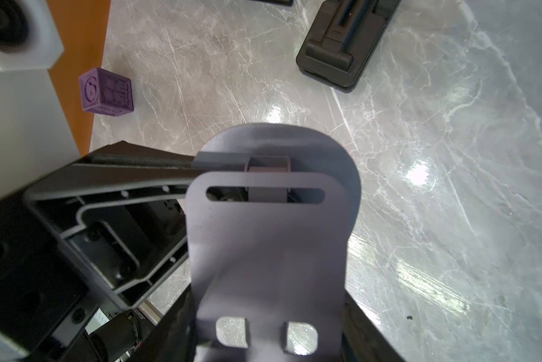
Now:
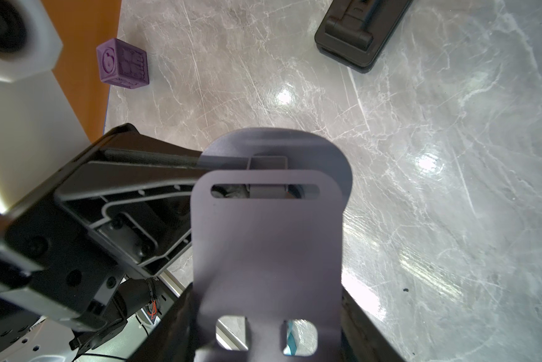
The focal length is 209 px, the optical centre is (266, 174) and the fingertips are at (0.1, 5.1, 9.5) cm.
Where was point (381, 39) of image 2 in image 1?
[362, 59]
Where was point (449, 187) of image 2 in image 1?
[443, 205]
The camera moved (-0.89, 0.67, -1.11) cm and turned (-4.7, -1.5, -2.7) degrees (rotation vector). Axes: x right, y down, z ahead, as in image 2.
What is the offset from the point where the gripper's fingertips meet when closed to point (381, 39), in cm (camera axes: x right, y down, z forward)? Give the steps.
Same point in image 1: (362, 59)
Lens distortion: small
Corrected for the turn = (362, 59) rotated by (4.7, 1.5, 2.7) degrees = (380, 39)
Parallax in x = 380 - 381 = -1 px, too small to triangulate
Depth ≈ 20.7 cm
Right of the camera ≈ 11.5 cm
Down from the camera ≈ -12.4 cm
Offset = (right, down, depth) - fingertips = (11.5, -12.4, 20.7) - (0.1, 5.1, 9.5) = (11.4, -17.5, 11.2) cm
Between the fingers? no
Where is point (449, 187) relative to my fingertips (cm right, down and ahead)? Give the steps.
Same point in image 1: (443, 205)
Lens distortion: small, but non-square pixels can throw off triangulation
Depth ≈ 21.6 cm
Right of the camera = (x - centre x) · depth / focal length = (449 - 266) · 21.6 / 209 = 18.9 cm
Down from the camera = (y - centre y) · depth / focal length = (187 - 174) · 21.6 / 209 = 1.3 cm
Offset = (right, down, depth) - fingertips = (18.9, 1.3, 21.6) - (0.1, 5.1, 9.5) = (18.8, -3.8, 12.1) cm
Between the fingers? no
